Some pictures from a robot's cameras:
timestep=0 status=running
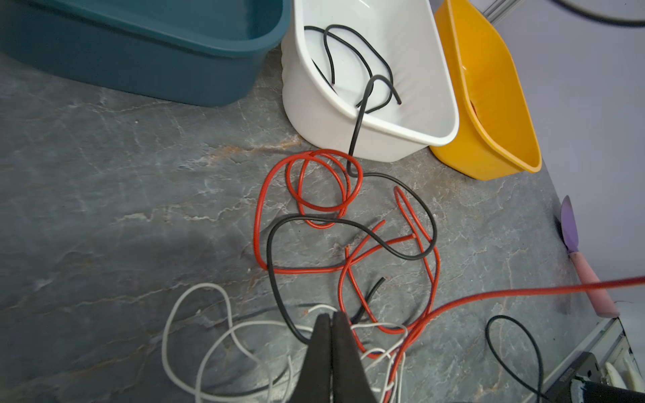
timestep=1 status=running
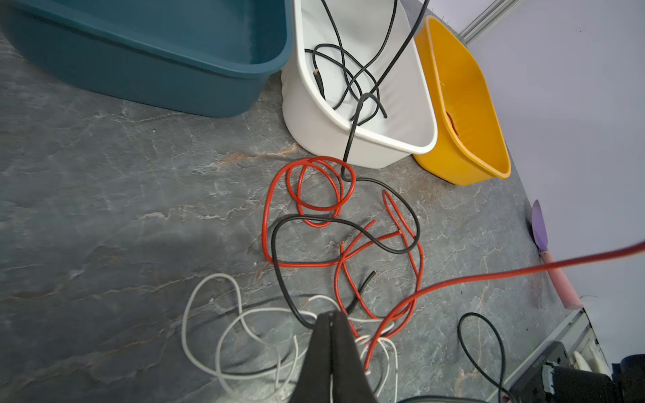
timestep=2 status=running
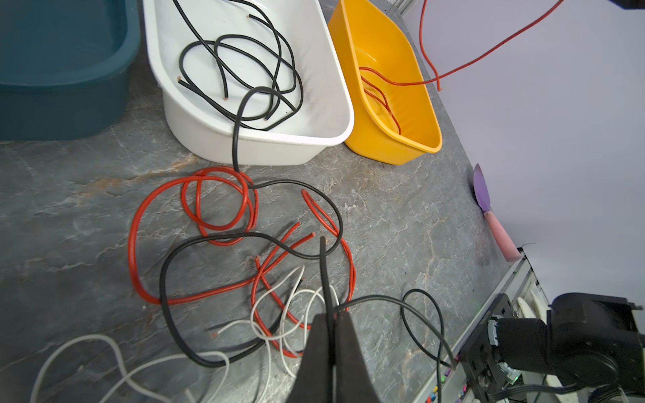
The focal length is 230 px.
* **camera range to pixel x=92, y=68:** 11.2 cm.
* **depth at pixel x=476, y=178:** 50.9 cm.
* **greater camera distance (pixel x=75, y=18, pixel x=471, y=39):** Pixel x=471, y=39.
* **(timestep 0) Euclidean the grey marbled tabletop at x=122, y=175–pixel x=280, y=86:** 13.4 cm.
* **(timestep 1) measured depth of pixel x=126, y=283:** 12.8 cm.
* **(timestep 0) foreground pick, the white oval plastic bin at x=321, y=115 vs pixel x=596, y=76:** The white oval plastic bin at x=321, y=115.
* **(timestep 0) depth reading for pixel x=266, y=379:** 13.8 cm.
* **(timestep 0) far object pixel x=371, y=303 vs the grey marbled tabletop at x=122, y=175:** Pixel x=371, y=303.
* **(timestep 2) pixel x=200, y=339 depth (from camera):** 15.3 cm.
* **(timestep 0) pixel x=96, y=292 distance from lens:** 11.4 cm.
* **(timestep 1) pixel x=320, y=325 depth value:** 8.3 cm.
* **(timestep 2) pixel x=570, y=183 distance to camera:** 48.3 cm.
